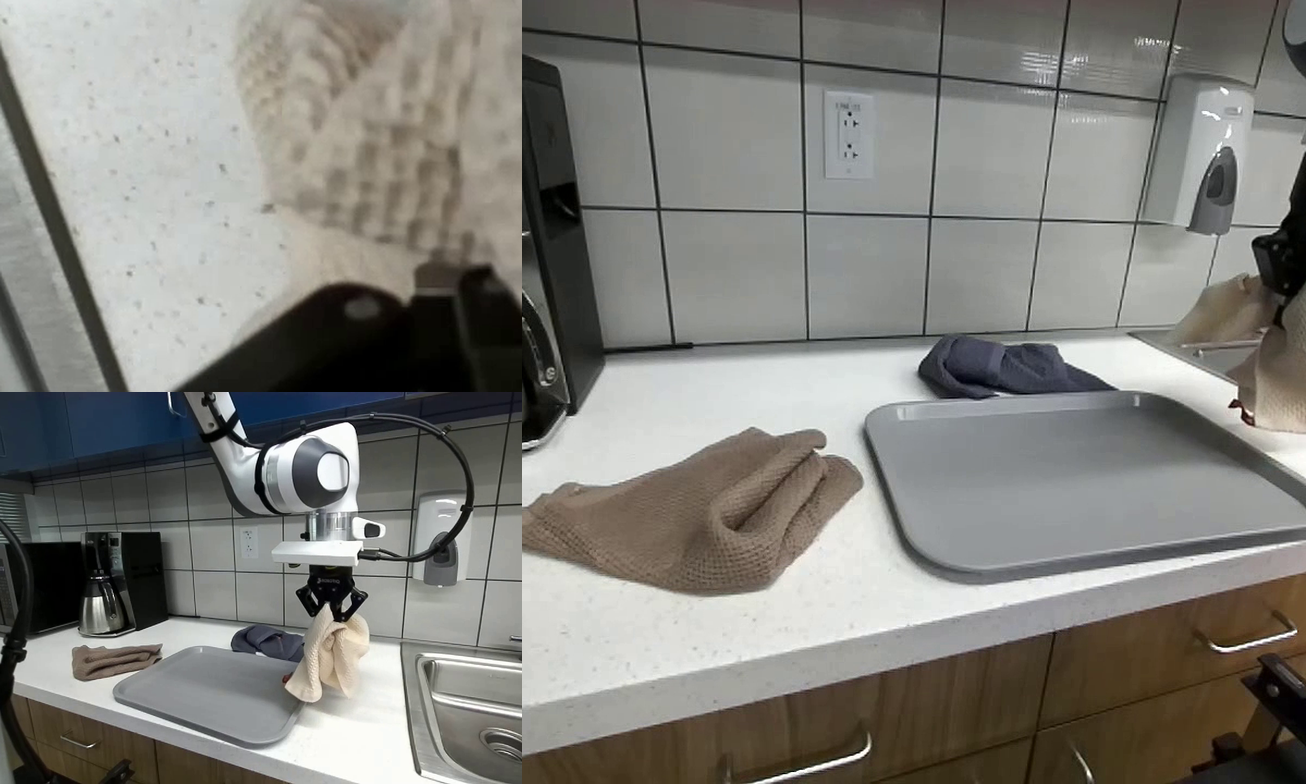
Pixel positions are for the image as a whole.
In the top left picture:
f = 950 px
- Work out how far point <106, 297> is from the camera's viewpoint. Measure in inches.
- Estimated at 14.0in.
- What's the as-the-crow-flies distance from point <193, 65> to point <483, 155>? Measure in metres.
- Best guess: 0.197m.
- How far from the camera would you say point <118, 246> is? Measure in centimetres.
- About 34.6cm.
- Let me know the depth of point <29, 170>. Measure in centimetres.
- The camera is 33.4cm from point <29, 170>.
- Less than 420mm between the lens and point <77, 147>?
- yes
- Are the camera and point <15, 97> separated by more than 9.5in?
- yes
